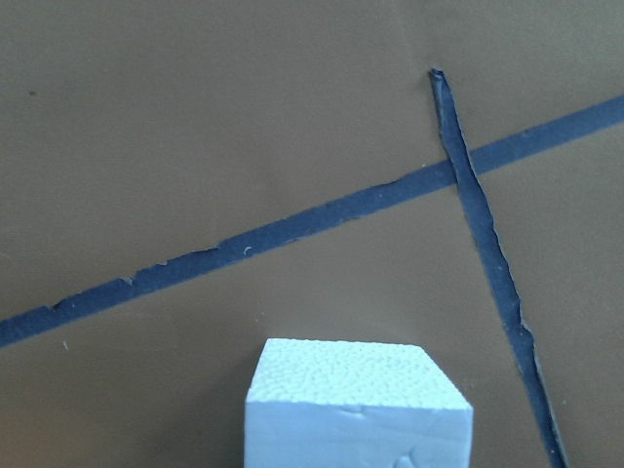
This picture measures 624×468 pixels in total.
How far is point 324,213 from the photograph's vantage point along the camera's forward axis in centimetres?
17.3

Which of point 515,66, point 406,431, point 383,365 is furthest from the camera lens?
point 515,66

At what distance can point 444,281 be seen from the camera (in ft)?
0.574

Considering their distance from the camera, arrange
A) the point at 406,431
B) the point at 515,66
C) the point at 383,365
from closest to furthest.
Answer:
1. the point at 406,431
2. the point at 383,365
3. the point at 515,66

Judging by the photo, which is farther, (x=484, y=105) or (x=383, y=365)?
(x=484, y=105)

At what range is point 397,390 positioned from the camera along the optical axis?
0.420ft

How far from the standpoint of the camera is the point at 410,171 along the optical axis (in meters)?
0.173

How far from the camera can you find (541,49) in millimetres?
171

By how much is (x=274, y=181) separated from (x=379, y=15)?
0.242 ft

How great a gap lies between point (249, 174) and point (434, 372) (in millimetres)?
96

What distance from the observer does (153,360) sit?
17.6cm

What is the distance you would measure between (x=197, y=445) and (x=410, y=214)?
12.3 centimetres

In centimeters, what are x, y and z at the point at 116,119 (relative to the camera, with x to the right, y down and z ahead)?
(-7.4, -4.4, 17.1)

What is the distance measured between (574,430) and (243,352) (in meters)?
0.135

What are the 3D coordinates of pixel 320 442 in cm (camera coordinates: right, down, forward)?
(0.2, 5.3, 11.7)

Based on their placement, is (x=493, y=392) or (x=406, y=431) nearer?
(x=406, y=431)

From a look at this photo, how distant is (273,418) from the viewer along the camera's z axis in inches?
4.60

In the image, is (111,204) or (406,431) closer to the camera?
(406,431)

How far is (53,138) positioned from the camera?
6.72 inches

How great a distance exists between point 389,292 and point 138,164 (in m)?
0.107

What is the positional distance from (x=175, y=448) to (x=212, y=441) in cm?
1.5

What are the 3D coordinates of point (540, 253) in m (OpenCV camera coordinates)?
(0.088, 0.007, 0.175)

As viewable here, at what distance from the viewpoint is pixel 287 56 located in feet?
0.558
